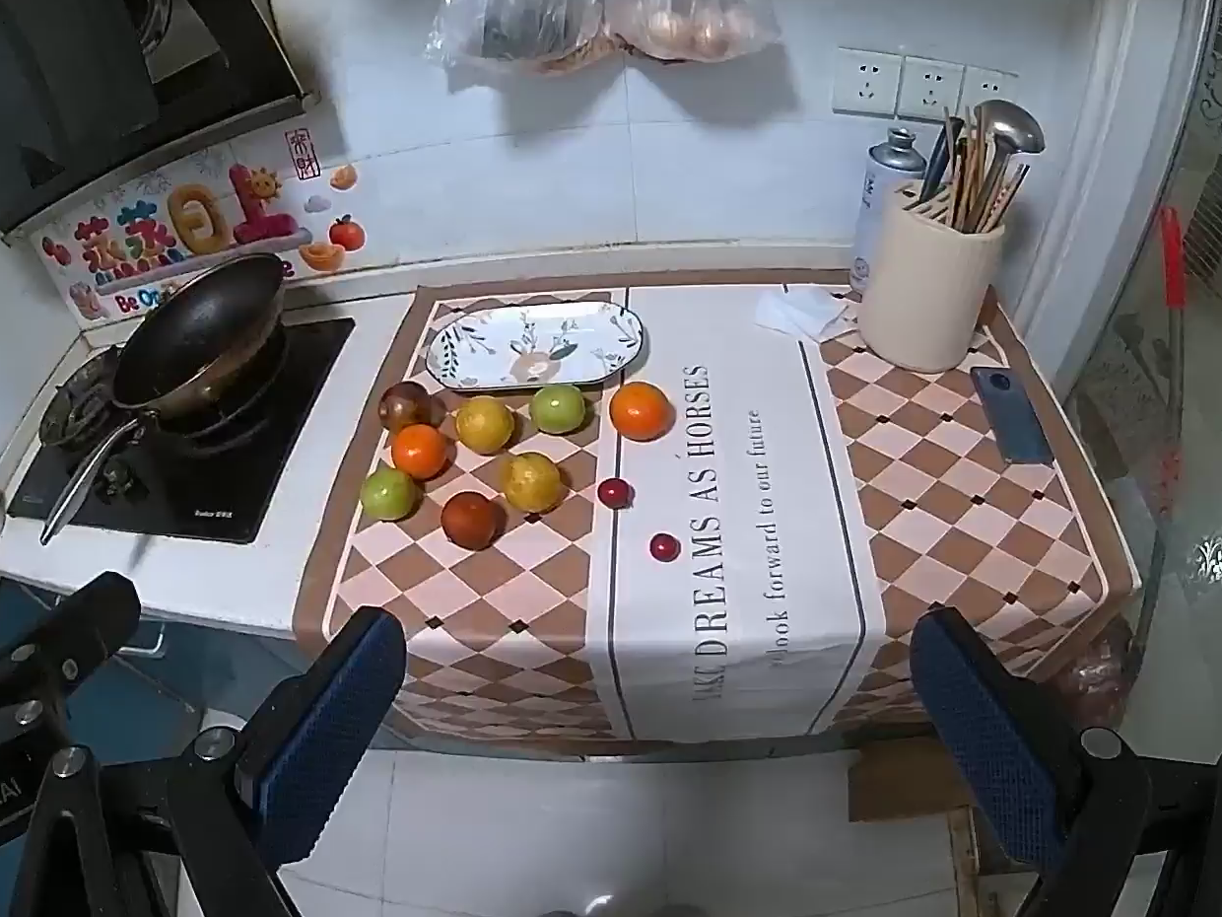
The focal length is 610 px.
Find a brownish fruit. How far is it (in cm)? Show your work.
Position in the image: (472, 522)
Opposite edges: (443, 506), (497, 533)
Size in pixels = sqrt((497 - 443)^2 + (533 - 506)^2) = 60 px
Physical size ≈ 5.8 cm
Depth = focal length * physical size / size in pixels = 610 * 5.8 / 60 = 59.0 cm
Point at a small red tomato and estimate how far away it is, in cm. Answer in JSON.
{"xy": [614, 490], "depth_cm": 59.6}
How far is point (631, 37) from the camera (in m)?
0.571
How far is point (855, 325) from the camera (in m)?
0.775
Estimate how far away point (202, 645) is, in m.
0.647
